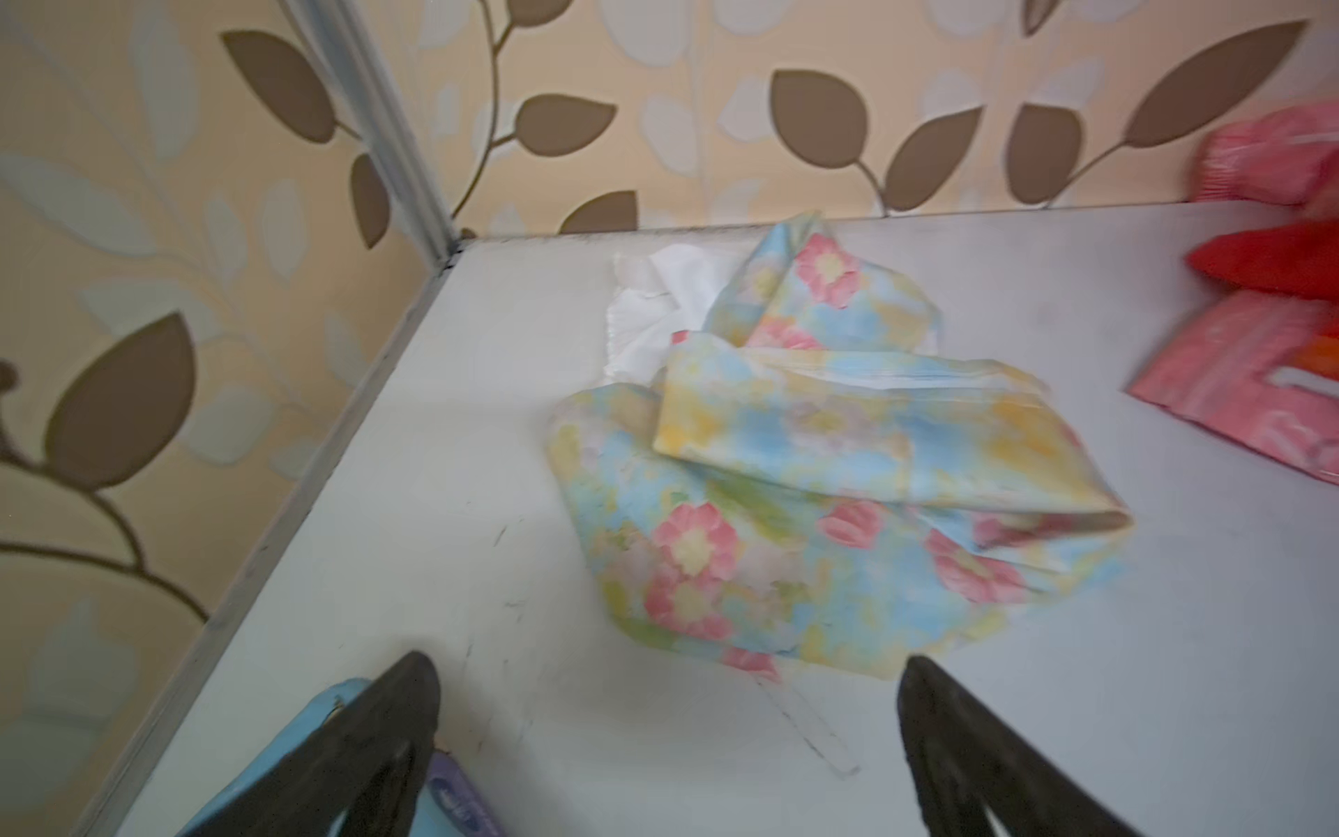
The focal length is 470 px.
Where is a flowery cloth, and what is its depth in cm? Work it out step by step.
Position in the image: (839, 498)
Edge pixels: (643, 642), (984, 360)
Apparent span = √((984 − 643)² + (642 − 360)²) = 442 px
True span ≈ 25.9 cm
Distance = focal length × true span / apparent span = 470 × 25.9 / 442 = 27.5 cm
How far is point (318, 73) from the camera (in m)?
0.39
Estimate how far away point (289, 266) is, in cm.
36.2
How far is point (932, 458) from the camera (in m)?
0.23
